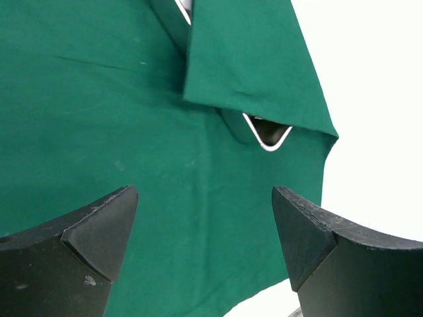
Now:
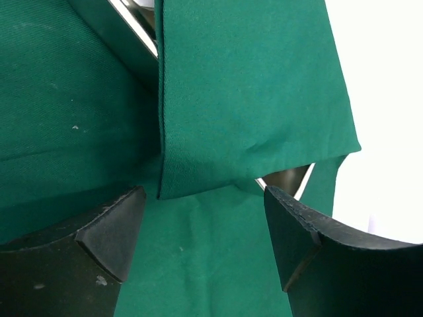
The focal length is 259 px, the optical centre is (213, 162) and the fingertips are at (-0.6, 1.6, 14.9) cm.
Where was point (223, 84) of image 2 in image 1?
[226, 49]
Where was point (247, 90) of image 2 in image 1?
[239, 57]
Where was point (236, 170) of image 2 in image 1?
[229, 99]
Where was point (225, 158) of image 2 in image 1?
[221, 88]
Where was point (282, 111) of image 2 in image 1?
[264, 79]
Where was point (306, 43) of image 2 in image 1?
[282, 43]
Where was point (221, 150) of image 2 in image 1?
[220, 83]
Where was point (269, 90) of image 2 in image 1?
[254, 63]
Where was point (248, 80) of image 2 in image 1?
[240, 52]
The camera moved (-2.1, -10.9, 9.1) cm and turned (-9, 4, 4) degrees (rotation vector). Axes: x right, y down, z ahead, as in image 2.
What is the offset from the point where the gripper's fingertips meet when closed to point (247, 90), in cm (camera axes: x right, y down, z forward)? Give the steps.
Match in image 1: (239, 57)
Lens distortion: small
Without the rotation = (239, 57) rotated by (9, -4, -4) degrees = (213, 5)
Disparity in y = 5 − 90 = -85 px
Pixels from centre = 5 − 162 = -157 px
Depth = (focal length × move down − pixels from centre × move ahead) / disparity = (259 × (-10.9) − (-157) × 9.1) / (-85) = (-2823.1 − (-1428.7)) / (-85) = -1394.4 / (-85) = 16.4 cm
Right of the camera = (x − centre x) × depth / focal length = (247 − 213) × 16.4 / 259 = 2.2 cm
Down from the camera = (y − centre y) × depth / focal length = (90 − 162) × 16.4 / 259 = -4.6 cm
From the fingertips = (right, down, depth) − fingertips = (2.2, -4.6, 16.4) − (-0.6, 1.6, 14.9) = (2.8, -6.2, 1.5) cm
Is that point where the fingertips would close? no
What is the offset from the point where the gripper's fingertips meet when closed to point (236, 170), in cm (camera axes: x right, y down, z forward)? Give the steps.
Match in image 1: (229, 99)
Lens distortion: small
Without the rotation = (229, 99) rotated by (9, -4, -4) degrees = (205, 54)
Disparity in y = 54 − 170 = -116 px
Pixels from centre = 54 − 162 = -108 px
Depth = (focal length × move down − pixels from centre × move ahead) / disparity = (259 × (-10.9) − (-108) × 9.1) / (-116) = (-2823.1 − (-982.8)) / (-116) = -1840.3 / (-116) = 15.9 cm
Right of the camera = (x − centre x) × depth / focal length = (236 − 213) × 15.9 / 259 = 1.4 cm
Down from the camera = (y − centre y) × depth / focal length = (170 − 162) × 15.9 / 259 = 0.5 cm
From the fingertips = (right, down, depth) − fingertips = (1.4, 0.5, 15.9) − (-0.6, 1.6, 14.9) = (2.0, -1.1, 1.0) cm
Is that point where the fingertips would close? maybe
